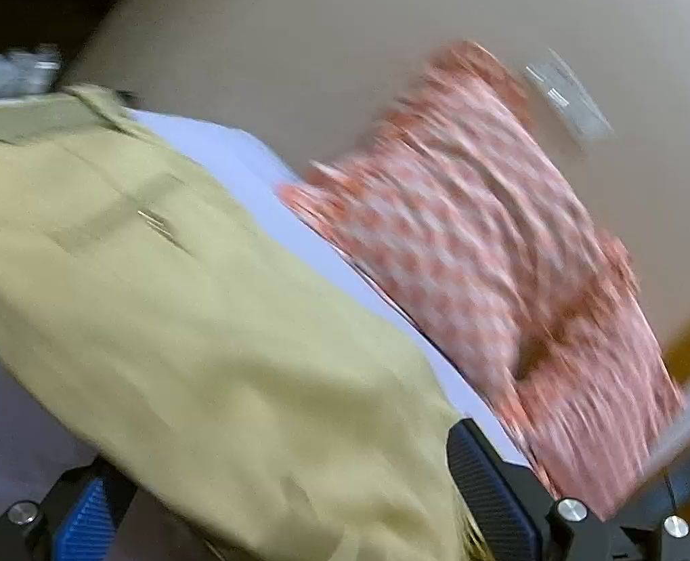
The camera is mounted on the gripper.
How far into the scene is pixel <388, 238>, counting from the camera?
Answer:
20.9 in
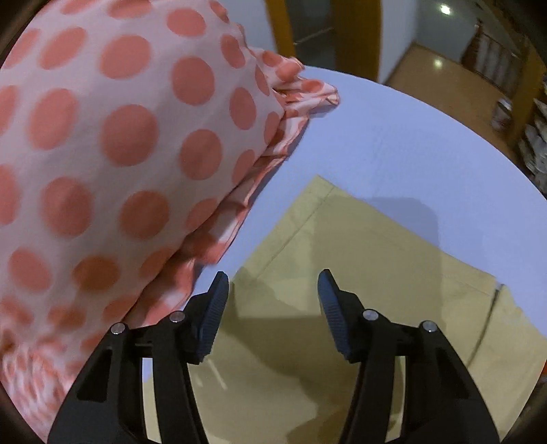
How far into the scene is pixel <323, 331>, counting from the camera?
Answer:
4.4 in
